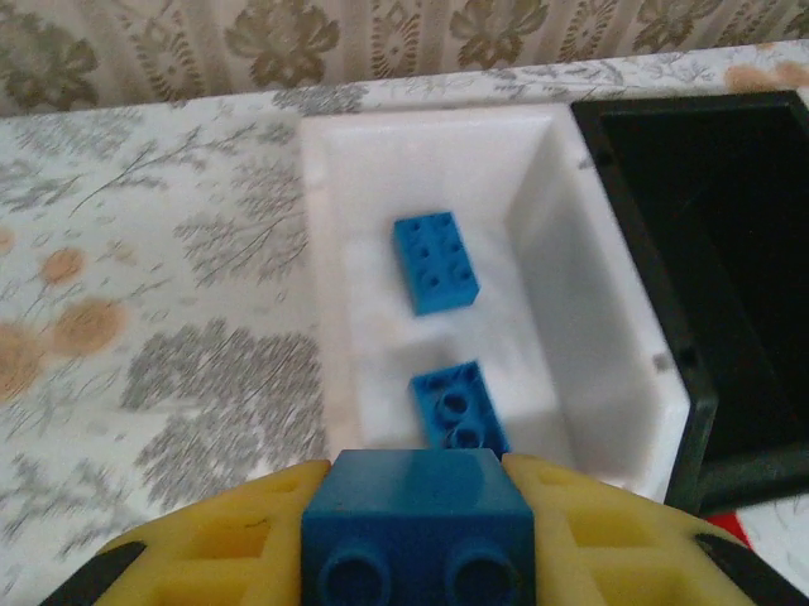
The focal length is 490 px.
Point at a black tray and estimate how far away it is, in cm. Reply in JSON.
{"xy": [703, 173], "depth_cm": 27.5}
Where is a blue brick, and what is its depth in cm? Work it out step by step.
Pixel: (453, 400)
Endpoints: (424, 427), (492, 406)
Size in pixels = sqrt((492 - 424)**2 + (427 - 406)**2) = 71 px
True size ~ 3.1 cm
Depth = focal length * true size / size in pixels = 490 * 3.1 / 71 = 21.4 cm
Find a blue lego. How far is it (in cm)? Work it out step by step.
Pixel: (406, 527)
Endpoints: (301, 527), (532, 527)
Size in pixels = 532 - 301 = 231 px
True size ~ 3.1 cm
Depth = focal length * true size / size in pixels = 490 * 3.1 / 231 = 6.6 cm
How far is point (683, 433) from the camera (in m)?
0.172
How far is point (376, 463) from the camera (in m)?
0.088
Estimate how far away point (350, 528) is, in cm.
6.7
